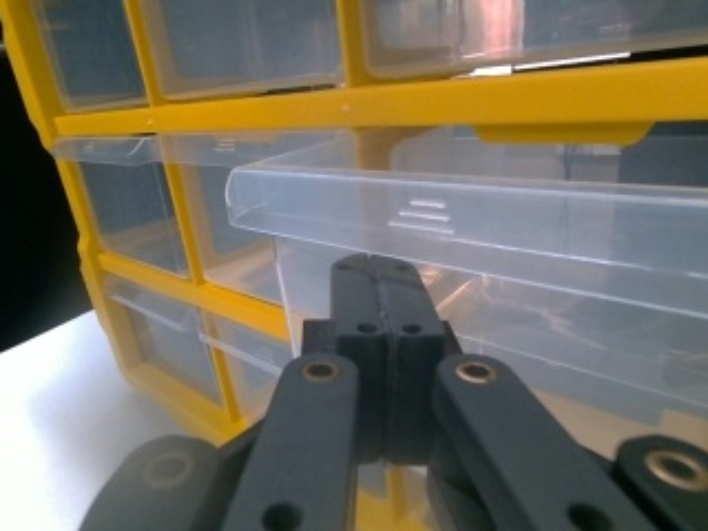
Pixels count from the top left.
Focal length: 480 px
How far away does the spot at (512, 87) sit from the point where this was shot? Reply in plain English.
Along the camera's viewing axis, the spot at (512, 87) is 12.2 centimetres out.
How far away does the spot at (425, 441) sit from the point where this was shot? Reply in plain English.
Along the camera's viewing axis, the spot at (425, 441) is 8.8 centimetres out.
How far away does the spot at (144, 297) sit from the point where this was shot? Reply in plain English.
Along the camera's viewing axis, the spot at (144, 297) is 30.1 centimetres out.
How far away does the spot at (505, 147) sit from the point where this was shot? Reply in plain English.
Along the camera's viewing axis, the spot at (505, 147) is 12.8 centimetres out.
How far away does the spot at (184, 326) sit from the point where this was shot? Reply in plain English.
Along the camera's viewing axis, the spot at (184, 326) is 27.0 centimetres out.
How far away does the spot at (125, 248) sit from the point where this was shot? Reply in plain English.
Along the camera's viewing axis, the spot at (125, 248) is 30.9 centimetres out.
